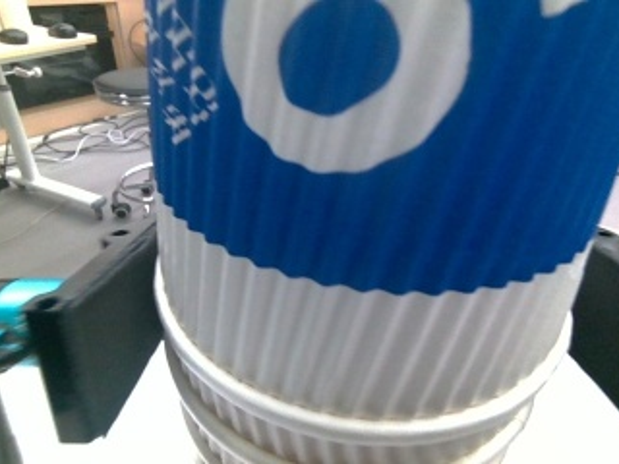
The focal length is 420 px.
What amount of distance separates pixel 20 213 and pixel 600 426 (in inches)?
72.75

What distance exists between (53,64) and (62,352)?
2574 millimetres

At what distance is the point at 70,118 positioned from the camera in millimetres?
2311

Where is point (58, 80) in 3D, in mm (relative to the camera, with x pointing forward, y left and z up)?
(2186, 1302, 790)

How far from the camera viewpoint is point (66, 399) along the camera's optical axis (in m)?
0.068

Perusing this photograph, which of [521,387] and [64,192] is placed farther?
[64,192]

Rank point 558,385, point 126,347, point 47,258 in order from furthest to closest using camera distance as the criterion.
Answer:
1. point 47,258
2. point 558,385
3. point 126,347

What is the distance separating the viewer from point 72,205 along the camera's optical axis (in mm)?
1641

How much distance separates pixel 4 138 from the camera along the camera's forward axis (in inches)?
79.87

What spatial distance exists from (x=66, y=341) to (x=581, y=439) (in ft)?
1.047

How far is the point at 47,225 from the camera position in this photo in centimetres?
153.1

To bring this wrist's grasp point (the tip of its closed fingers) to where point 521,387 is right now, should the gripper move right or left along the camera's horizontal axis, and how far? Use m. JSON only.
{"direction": "right", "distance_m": 0.018}

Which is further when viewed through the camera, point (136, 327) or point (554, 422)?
point (554, 422)

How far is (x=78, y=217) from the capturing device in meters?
1.579

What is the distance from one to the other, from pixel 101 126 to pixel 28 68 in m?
0.846

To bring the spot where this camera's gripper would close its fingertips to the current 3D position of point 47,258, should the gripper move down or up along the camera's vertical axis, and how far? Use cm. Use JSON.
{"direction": "down", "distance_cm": 7.8}

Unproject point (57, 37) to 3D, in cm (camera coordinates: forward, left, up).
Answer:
(124.6, 74.8, 57.7)

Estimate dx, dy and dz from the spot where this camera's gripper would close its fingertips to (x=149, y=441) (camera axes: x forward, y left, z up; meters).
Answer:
(0.144, 0.109, -0.121)

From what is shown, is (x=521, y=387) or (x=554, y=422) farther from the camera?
(x=554, y=422)

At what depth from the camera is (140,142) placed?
2.196 meters

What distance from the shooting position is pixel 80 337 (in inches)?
2.64

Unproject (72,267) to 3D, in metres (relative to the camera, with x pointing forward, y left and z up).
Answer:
(1.339, 0.753, -0.114)

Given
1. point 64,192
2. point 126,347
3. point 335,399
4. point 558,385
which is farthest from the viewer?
point 64,192

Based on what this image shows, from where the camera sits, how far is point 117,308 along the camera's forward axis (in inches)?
2.97

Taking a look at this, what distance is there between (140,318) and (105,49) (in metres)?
2.707

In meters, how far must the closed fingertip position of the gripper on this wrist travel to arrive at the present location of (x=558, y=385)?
0.277
